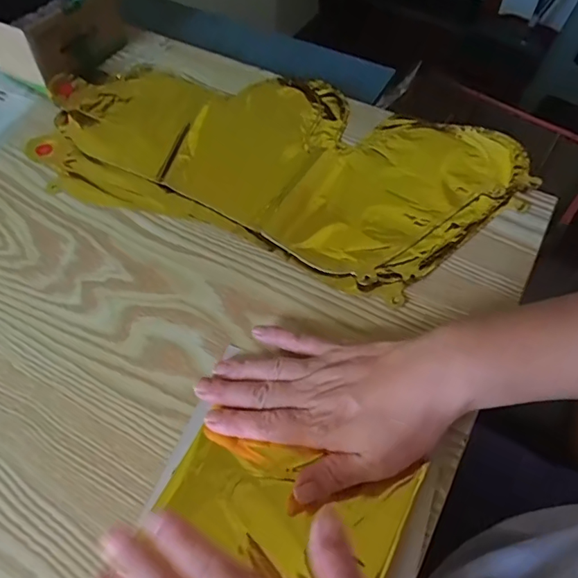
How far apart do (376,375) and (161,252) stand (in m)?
0.216

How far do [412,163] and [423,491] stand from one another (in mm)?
296

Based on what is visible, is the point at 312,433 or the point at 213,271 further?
the point at 213,271

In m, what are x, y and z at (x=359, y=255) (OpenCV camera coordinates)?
(0.057, -0.027, 0.408)

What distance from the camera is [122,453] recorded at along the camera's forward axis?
13.07 inches

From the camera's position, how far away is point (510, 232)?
431 mm

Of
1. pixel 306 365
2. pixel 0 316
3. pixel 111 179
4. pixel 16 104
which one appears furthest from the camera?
pixel 16 104

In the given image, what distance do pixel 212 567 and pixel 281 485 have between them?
96mm

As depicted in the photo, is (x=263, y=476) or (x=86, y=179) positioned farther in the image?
(x=86, y=179)

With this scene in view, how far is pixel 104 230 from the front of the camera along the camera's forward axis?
17.33 inches

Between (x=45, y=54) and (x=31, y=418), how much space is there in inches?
14.90

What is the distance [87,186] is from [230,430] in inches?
11.02

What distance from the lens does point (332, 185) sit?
461 millimetres

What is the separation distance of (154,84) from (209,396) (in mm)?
374

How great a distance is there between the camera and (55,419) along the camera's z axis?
345 millimetres

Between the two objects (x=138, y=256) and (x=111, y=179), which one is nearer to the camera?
(x=138, y=256)

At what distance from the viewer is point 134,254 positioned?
0.424m

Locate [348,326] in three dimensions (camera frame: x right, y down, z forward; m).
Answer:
(0.045, 0.028, 0.382)

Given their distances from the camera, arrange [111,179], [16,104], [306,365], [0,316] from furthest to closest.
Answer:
[16,104], [111,179], [0,316], [306,365]

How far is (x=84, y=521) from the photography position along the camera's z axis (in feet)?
1.015

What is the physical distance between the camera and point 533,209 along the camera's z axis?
0.446 meters

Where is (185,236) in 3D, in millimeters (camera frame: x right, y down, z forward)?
(-90, -45, 433)

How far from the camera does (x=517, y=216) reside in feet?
1.451
